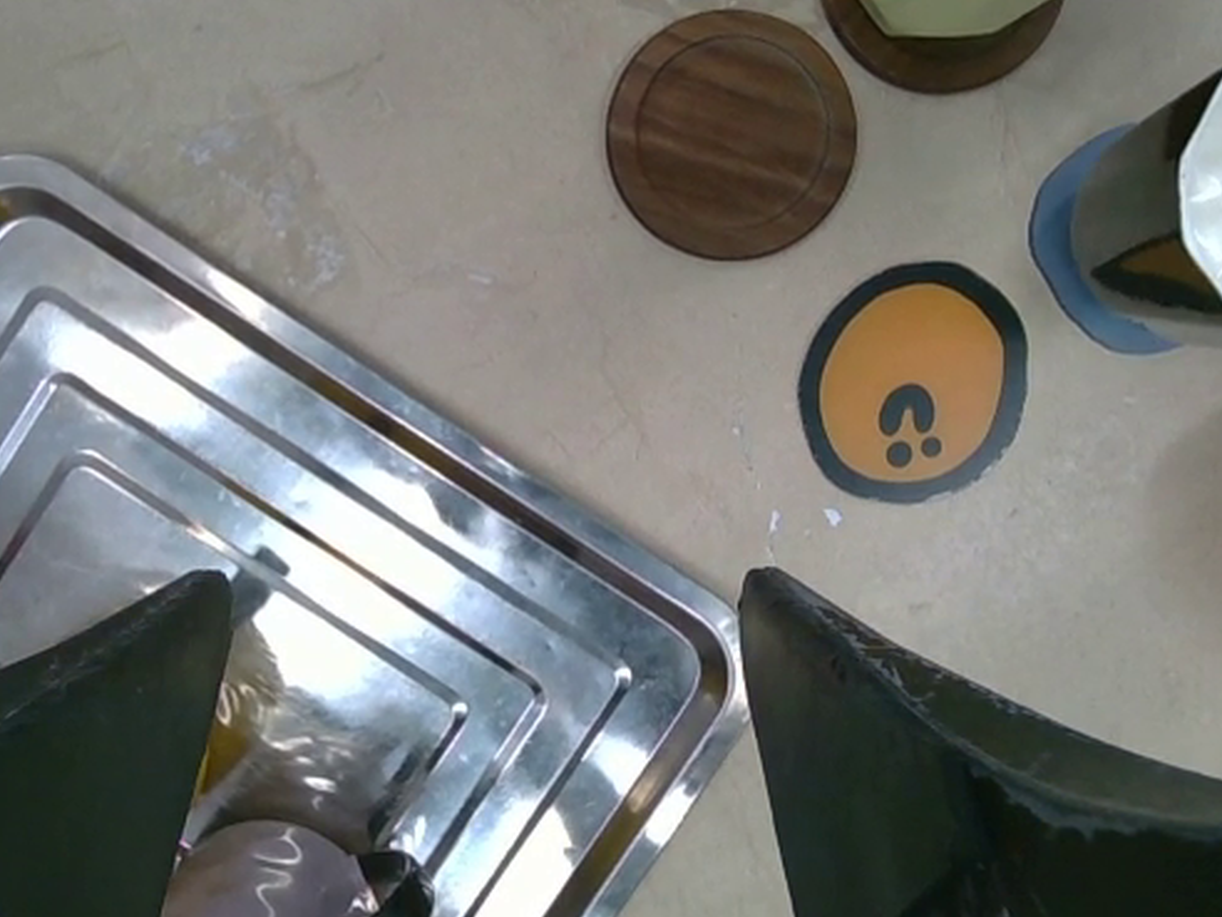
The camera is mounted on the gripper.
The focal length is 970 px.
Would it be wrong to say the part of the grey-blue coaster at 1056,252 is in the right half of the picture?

no

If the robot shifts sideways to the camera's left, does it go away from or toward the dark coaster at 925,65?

away from

